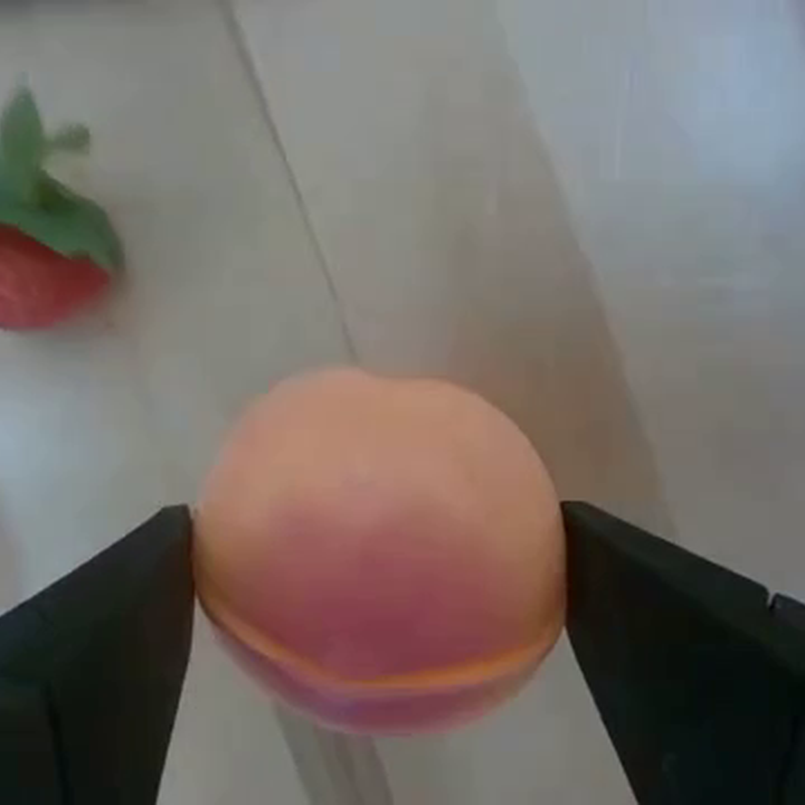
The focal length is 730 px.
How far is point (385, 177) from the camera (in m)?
0.133
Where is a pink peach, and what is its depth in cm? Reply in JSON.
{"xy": [376, 548], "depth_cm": 8.6}
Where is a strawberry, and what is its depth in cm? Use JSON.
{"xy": [19, 242], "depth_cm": 12.8}
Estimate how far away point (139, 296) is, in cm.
15.3
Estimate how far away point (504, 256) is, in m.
0.128
